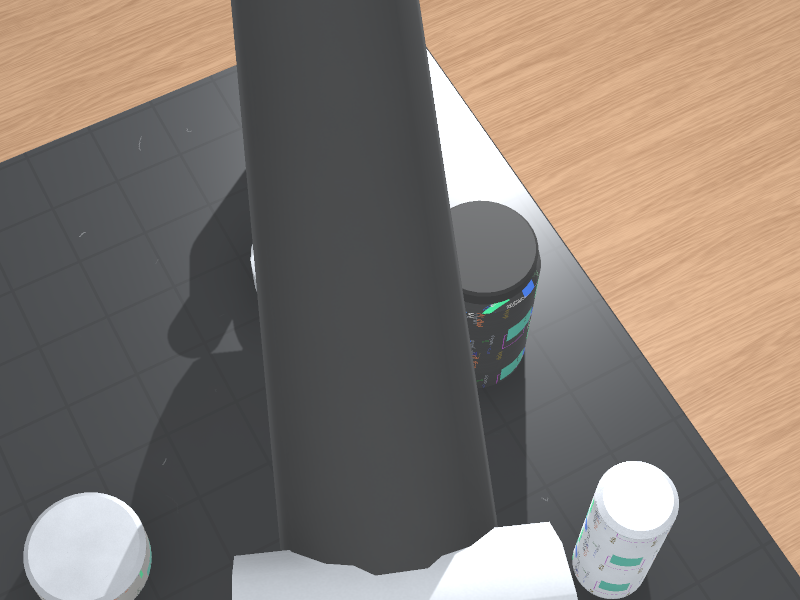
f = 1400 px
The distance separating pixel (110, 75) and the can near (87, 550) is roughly 1488 millimeters.
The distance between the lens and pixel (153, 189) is 1159 millimeters.
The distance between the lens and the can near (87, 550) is 972 millimeters.
